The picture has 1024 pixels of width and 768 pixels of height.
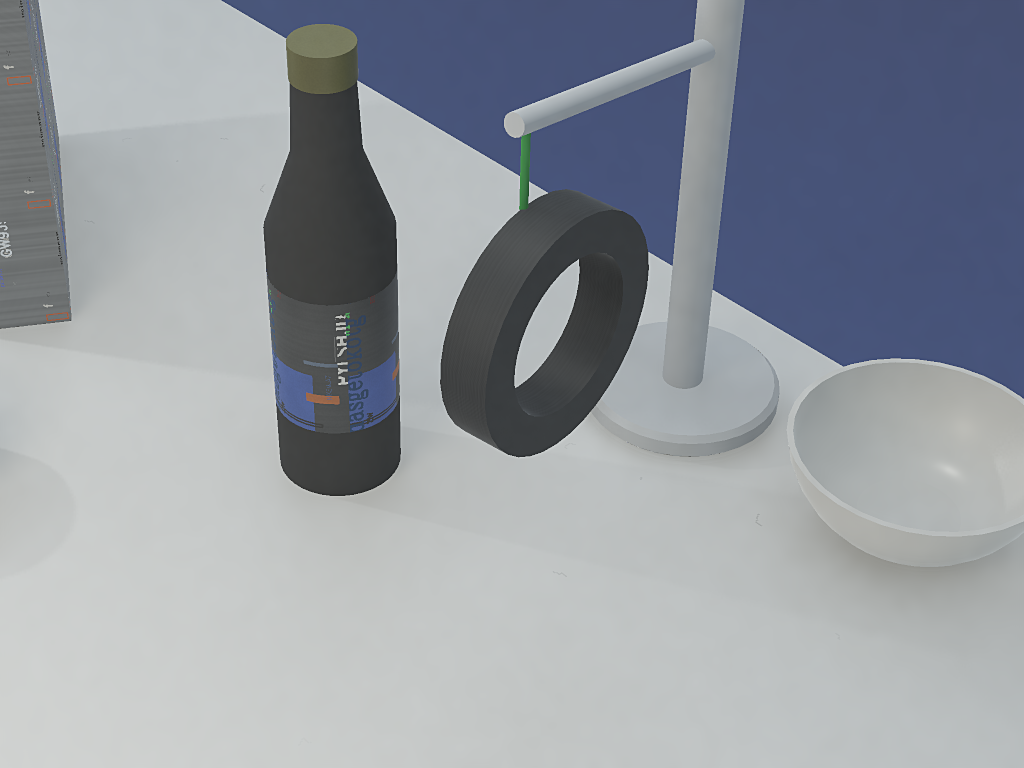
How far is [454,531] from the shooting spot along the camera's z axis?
887mm

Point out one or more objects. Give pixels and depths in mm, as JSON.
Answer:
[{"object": "bowl", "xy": [912, 459], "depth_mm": 925}]

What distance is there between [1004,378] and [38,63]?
1.518 meters

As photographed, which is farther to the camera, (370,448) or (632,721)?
(370,448)

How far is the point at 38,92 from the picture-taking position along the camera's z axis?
0.947 metres

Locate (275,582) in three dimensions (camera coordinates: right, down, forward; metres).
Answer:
(-0.109, 0.091, 0.858)

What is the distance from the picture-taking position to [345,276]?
825 mm

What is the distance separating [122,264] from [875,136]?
5.926 feet

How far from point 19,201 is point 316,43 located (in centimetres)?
24.9

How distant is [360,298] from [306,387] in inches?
2.24

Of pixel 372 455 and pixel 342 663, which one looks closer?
pixel 342 663

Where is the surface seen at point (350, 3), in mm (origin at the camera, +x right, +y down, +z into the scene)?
(-256, -604, 2955)

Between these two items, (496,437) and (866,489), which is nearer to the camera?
(496,437)

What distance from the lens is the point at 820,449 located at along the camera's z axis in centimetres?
90.9

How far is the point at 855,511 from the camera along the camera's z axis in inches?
32.77

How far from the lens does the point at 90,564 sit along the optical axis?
34.03 inches

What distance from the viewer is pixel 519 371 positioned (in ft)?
3.230

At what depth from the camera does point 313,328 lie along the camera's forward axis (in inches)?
33.15
